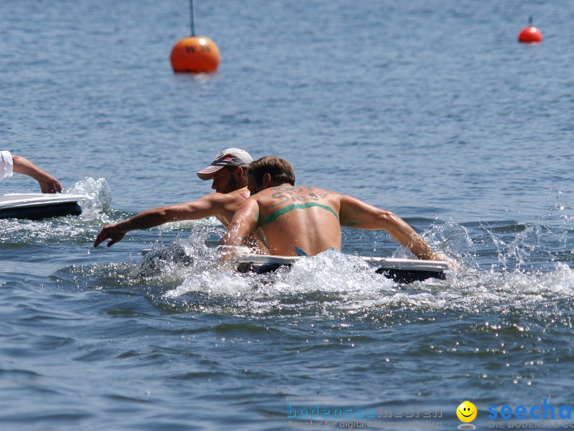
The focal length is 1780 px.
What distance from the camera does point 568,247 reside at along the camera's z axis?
16.8 metres

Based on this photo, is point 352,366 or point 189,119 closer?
point 352,366

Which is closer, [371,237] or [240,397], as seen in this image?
[240,397]

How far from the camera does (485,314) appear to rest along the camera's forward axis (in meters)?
11.8

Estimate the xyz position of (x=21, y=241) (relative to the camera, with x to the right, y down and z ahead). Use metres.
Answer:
(-2.63, 0.26, 17.61)

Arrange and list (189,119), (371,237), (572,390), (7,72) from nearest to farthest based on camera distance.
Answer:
(572,390), (371,237), (189,119), (7,72)

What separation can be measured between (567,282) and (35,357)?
4267 mm

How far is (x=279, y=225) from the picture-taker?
1333 cm

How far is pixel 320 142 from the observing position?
29.7 metres

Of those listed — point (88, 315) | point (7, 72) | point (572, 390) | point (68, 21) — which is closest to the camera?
point (572, 390)

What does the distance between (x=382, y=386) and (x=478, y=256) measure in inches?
279

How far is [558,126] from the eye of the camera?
1189 inches

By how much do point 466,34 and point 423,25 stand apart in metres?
5.01

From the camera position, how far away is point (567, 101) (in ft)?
113

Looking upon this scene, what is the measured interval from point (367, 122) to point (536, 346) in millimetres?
22210

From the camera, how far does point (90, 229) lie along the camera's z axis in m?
19.0

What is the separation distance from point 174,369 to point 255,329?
138 cm

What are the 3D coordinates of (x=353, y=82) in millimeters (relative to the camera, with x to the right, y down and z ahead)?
(1561, -3131, 41834)

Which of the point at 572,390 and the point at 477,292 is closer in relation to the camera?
the point at 572,390

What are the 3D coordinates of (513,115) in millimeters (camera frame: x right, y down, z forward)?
(4186, -1846, 32846)

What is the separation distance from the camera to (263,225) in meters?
13.5

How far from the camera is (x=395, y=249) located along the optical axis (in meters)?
17.6

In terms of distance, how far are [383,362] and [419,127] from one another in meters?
21.4
